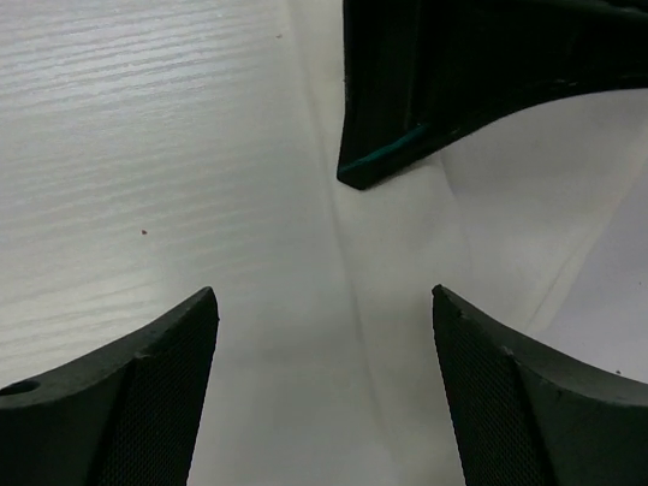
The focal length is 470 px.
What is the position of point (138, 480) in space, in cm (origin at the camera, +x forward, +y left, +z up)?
(9.0, 3.5, -4.5)

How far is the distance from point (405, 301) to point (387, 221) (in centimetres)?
3.7

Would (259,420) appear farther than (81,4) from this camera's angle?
Yes

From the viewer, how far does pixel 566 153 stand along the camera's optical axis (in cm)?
21.8

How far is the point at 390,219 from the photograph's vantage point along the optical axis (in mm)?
205

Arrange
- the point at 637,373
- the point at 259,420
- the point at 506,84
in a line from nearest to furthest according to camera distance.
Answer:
1. the point at 506,84
2. the point at 259,420
3. the point at 637,373

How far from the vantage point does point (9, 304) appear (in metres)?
0.18

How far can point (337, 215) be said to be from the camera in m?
0.20

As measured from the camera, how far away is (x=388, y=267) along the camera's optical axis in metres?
0.21

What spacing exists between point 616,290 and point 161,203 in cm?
21.7

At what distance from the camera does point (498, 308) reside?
21.9 cm

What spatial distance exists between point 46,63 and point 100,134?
3.2cm

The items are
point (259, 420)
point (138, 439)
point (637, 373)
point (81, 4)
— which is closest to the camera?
point (138, 439)

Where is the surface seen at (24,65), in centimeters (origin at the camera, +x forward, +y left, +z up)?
(17.5, 11.2, 6.7)

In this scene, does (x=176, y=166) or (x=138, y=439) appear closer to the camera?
(x=138, y=439)

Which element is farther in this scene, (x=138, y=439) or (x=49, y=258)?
(x=49, y=258)

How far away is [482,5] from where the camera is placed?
0.389ft

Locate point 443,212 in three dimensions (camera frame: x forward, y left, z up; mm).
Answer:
(209, -53, 14)

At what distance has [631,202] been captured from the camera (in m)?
0.23

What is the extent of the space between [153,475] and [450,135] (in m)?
0.12

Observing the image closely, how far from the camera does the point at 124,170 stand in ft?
0.60

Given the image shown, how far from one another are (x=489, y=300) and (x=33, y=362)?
0.640 feet
